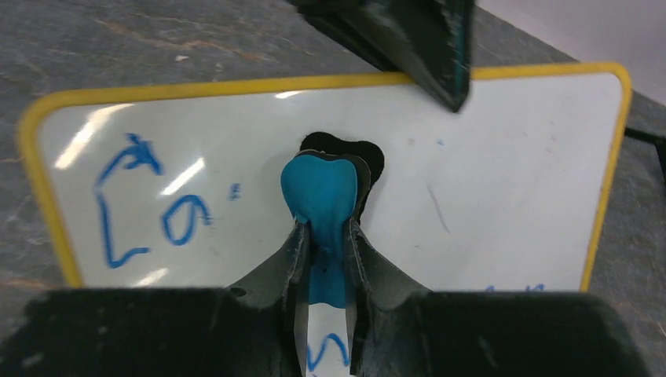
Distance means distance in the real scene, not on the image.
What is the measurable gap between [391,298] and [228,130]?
106mm

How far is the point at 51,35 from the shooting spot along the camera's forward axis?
0.334 meters

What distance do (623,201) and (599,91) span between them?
9.35 inches

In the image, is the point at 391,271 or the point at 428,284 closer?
the point at 391,271

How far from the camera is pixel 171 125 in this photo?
14.0cm

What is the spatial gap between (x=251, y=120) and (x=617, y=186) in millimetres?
403

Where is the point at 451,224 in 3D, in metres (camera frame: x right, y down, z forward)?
(0.067, 0.019, 0.188)

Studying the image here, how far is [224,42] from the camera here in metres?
0.364

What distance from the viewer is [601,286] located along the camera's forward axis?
30.7cm

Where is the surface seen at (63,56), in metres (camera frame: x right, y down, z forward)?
(-0.259, -0.128, 0.326)

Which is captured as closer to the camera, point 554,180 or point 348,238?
point 348,238

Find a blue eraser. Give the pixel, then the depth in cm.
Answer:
(320, 196), 13.6 cm

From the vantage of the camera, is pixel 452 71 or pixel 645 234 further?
pixel 645 234

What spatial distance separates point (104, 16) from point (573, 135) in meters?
0.438

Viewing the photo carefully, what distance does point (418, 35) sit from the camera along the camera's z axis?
0.132 metres

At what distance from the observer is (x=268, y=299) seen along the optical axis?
0.068 m

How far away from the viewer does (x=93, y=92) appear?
0.432 feet

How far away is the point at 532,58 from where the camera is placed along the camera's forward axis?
0.429 meters
